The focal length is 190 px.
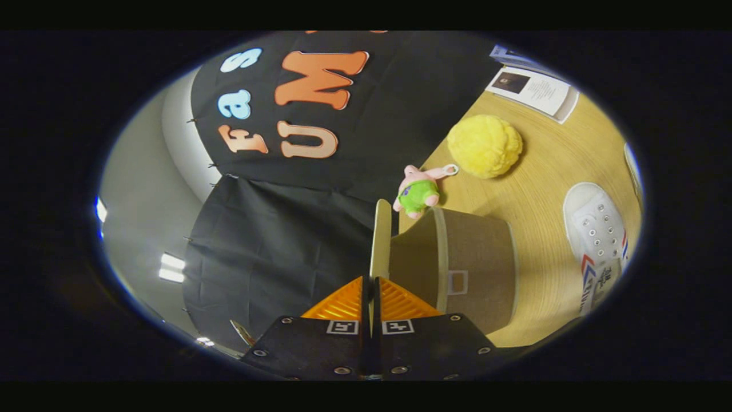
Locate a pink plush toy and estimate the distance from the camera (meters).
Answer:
(417,191), 0.503 meters

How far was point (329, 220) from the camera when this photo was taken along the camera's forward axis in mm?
1071

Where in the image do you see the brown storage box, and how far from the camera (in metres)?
[464,264], 0.179 metres

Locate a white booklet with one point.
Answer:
(534,91)

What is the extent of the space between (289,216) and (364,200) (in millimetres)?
465

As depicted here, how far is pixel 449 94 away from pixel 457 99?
37mm

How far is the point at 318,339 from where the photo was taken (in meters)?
0.060

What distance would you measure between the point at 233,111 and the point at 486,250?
107.6cm

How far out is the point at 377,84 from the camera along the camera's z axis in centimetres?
50.6

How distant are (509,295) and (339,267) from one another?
2.877 ft

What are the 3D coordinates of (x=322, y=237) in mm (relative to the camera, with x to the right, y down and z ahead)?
(-270, 154, 1004)

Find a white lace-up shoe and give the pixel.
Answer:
(597,228)

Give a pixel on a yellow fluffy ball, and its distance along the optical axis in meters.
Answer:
(484, 146), 0.249 meters

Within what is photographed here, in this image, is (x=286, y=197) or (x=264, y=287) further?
(x=286, y=197)

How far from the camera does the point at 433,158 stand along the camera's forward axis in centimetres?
64.0

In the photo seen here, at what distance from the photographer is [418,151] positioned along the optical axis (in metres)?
0.773

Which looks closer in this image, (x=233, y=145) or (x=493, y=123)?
(x=493, y=123)

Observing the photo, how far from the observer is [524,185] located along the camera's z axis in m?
0.233

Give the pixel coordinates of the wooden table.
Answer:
(542, 189)

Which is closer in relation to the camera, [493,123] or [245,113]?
[493,123]

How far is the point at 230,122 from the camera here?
0.627 meters

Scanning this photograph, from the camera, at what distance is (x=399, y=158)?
827mm

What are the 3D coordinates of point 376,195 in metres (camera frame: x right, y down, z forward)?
(0.025, -0.123, 1.107)
